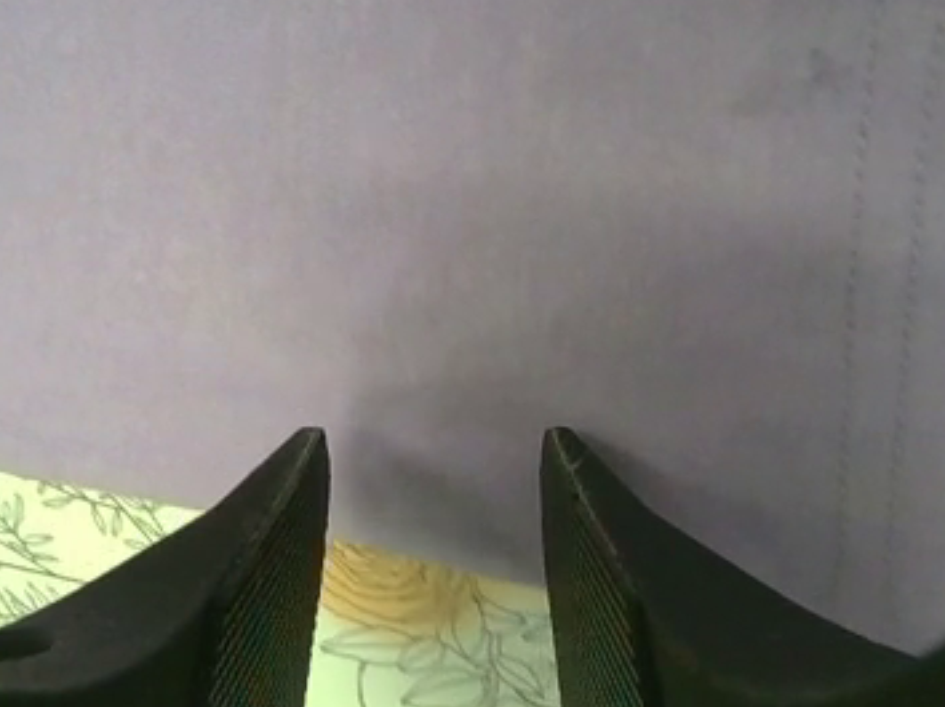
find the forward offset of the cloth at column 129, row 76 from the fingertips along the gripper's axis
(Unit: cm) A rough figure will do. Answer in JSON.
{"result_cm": 5}
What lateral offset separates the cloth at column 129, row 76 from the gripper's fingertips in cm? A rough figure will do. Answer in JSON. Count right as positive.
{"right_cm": -5}
